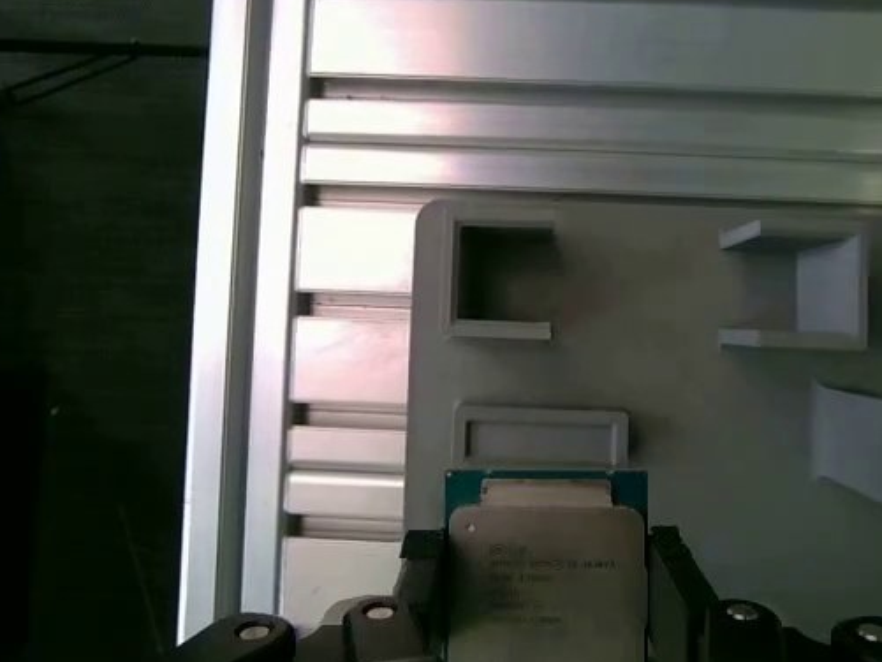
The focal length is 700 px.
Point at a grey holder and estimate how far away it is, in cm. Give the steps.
Location: (817, 312)
Edges: (793, 220), (793, 347)
Apparent size = 347 − 220 = 127 px
Real size ≈ 3.8 cm
Distance from the camera = focal length × real size / apparent size = 700 × 3.8 / 127 = 20.9 cm
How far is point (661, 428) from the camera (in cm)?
24.2
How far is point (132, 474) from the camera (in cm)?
109.1
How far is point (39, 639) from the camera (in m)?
1.080
